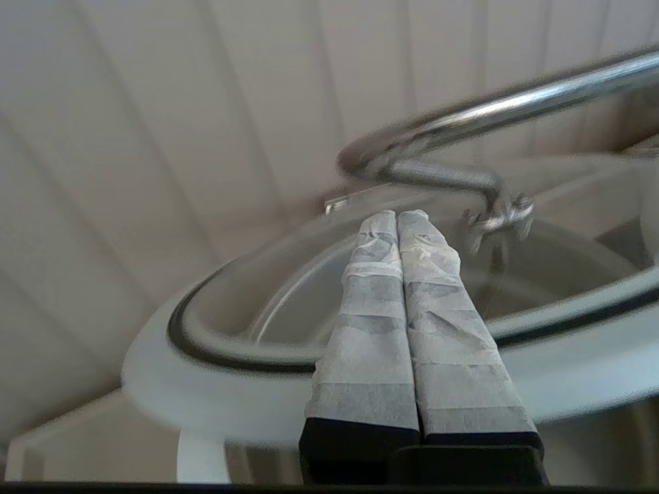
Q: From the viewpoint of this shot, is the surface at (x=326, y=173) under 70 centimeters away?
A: yes
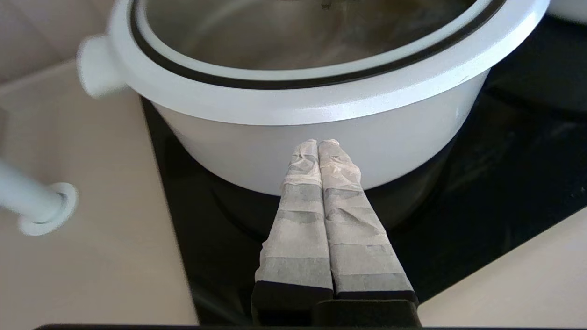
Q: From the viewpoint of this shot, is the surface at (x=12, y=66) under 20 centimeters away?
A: no
